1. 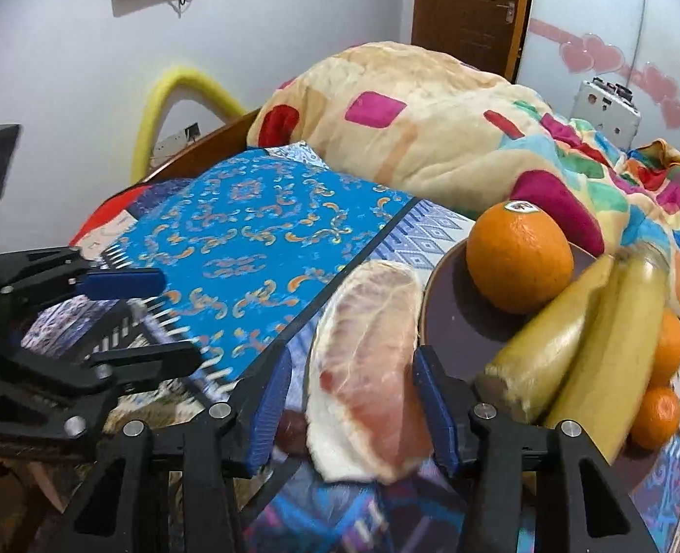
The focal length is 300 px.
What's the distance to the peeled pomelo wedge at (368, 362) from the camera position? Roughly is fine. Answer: Approximately 13 centimeters.
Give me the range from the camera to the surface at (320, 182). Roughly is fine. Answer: It's about 26 centimeters away.
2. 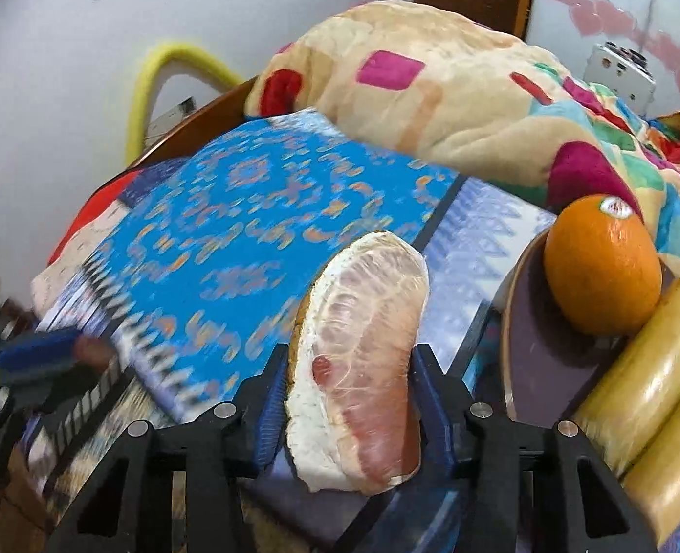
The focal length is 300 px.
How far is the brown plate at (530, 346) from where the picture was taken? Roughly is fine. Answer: About 11 centimeters.
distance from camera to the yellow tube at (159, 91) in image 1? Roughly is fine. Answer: Maybe 81 centimeters.
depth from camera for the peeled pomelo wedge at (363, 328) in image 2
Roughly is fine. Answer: The peeled pomelo wedge at (363, 328) in image 2 sits about 11 centimeters away.
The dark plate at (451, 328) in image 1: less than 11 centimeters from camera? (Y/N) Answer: N.
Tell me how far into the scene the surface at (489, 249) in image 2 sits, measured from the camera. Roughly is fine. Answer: It's roughly 15 centimeters from the lens.
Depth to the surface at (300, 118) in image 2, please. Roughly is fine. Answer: About 32 centimeters from the camera.
